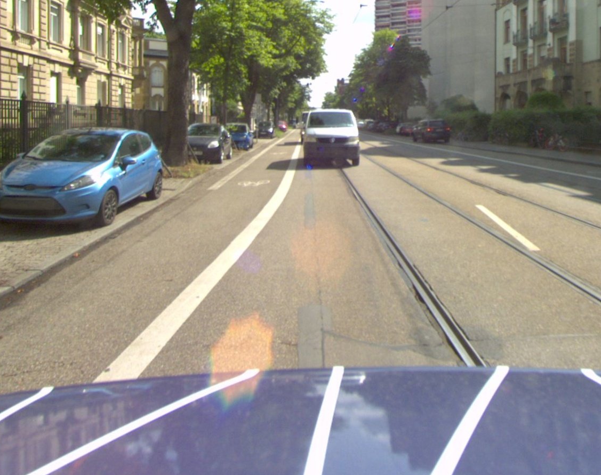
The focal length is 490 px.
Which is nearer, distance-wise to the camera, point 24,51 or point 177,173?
point 177,173

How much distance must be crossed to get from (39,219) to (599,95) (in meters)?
31.4

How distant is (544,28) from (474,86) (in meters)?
23.0

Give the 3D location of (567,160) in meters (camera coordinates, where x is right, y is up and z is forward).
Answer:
(10.42, 2.90, 17.91)

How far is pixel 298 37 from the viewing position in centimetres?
2793

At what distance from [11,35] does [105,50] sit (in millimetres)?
10750

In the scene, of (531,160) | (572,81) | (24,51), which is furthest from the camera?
(572,81)

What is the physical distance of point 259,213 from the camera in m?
8.92

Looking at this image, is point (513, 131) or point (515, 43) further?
point (515, 43)

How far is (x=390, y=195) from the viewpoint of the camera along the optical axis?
414 inches

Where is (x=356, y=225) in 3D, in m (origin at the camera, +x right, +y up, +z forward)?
(0.92, 0.21, 7.76)

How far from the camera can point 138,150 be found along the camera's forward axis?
9.09 meters

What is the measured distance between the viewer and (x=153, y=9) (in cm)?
1217

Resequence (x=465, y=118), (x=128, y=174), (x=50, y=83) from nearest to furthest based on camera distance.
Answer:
(x=128, y=174) < (x=50, y=83) < (x=465, y=118)

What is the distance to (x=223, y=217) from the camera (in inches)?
353

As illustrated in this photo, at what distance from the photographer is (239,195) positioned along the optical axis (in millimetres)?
11440

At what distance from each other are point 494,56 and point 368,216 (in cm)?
4792

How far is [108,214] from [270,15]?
17739 millimetres

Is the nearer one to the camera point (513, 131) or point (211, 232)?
point (211, 232)

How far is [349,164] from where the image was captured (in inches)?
681

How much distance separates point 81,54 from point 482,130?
26.7m

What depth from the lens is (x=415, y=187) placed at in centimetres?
1161

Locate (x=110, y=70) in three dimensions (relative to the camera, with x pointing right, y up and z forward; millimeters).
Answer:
(-13140, 11613, 33208)
